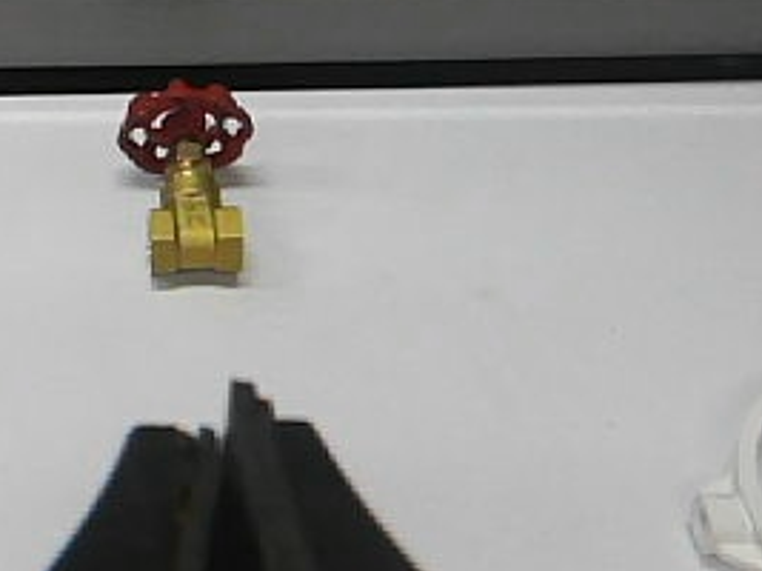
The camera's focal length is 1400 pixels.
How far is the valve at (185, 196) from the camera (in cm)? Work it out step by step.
Real size: about 7.1 cm
Endpoints: (185, 84), (185, 269)
Size in pixels = 269 - 84 = 185 px
Depth = focal length * real size / size in pixels = 1400 * 7.1 / 185 = 53.7 cm
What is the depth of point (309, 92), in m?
0.610
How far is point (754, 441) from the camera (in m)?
0.440
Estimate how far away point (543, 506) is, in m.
0.438
